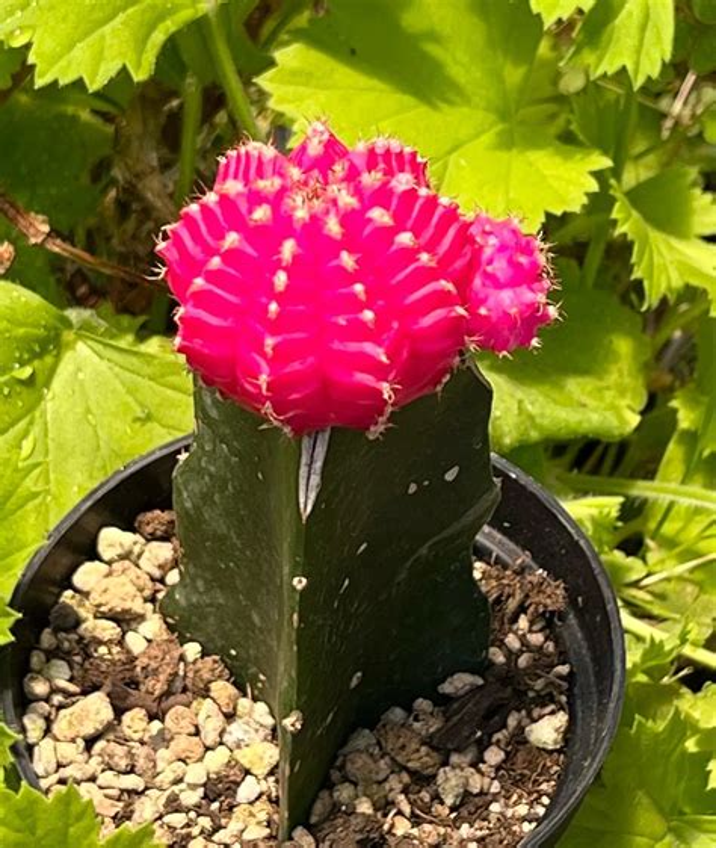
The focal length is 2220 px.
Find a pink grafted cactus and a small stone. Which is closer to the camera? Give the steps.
Pink grafted cactus: at (342, 283), depth ≈ 26.7 cm
Small stone: at (83, 718), depth ≈ 33.6 cm
Depths: 26.7 < 33.6
Closer: pink grafted cactus
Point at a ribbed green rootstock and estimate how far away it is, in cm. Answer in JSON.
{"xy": [334, 564], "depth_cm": 30.0}
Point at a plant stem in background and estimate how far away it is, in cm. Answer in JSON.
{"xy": [189, 136], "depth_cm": 44.7}
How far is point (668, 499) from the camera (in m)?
0.45
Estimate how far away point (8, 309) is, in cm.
40.1
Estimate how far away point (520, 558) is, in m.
0.37
